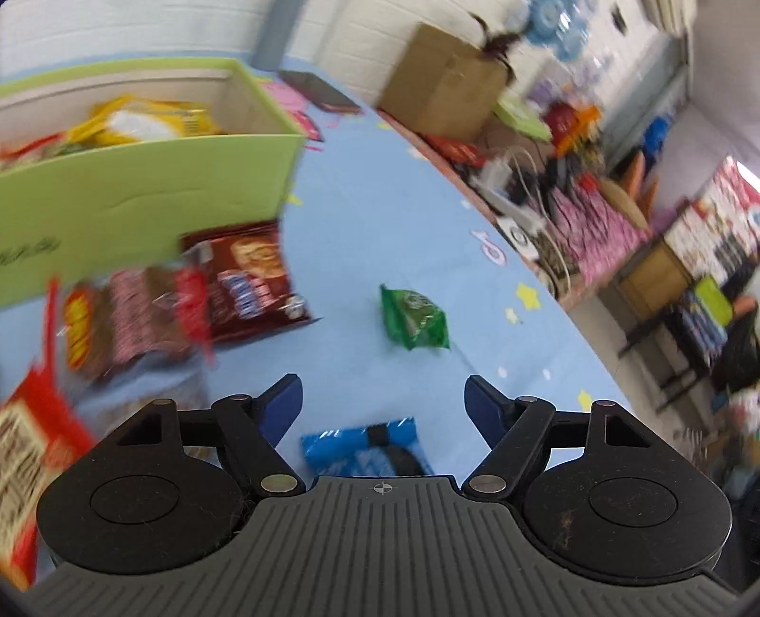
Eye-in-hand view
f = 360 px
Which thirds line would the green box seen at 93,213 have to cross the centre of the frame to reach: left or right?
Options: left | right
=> right
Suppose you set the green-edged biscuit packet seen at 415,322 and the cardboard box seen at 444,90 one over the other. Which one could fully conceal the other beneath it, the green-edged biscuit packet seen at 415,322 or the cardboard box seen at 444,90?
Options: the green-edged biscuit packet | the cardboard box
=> the cardboard box
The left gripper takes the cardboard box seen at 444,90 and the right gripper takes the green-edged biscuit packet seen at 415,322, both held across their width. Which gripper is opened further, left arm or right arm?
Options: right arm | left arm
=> left arm
